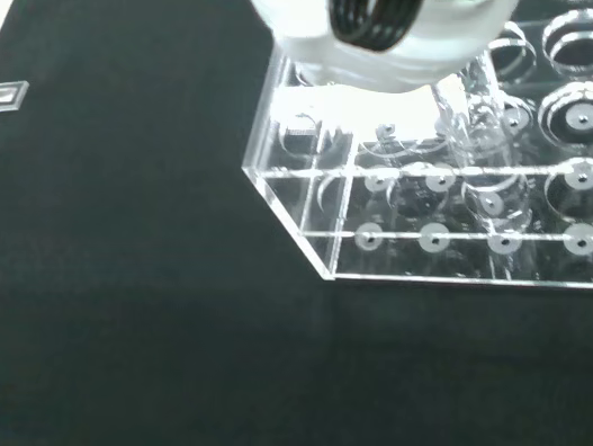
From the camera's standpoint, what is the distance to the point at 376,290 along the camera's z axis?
251 millimetres

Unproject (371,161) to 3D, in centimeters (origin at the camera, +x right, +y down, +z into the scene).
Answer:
(2.9, -2.4, 26.7)

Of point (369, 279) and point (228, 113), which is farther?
point (228, 113)

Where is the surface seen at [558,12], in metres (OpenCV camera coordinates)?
(0.107, -0.086, 0.281)

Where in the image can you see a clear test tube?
(485,130)

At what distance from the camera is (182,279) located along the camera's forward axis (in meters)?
0.282

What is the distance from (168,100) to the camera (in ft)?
1.109

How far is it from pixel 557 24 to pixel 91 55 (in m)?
0.238

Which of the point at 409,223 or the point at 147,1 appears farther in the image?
the point at 147,1

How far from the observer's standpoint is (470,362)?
0.745ft

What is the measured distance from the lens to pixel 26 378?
0.930 ft

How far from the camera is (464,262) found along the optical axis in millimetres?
245

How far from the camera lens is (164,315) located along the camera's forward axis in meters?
0.276

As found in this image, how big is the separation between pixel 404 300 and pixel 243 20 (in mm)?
178

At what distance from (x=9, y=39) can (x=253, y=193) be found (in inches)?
8.30

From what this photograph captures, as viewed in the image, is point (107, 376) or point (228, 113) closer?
point (107, 376)

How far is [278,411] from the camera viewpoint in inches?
9.48

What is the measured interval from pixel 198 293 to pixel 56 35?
0.669ft
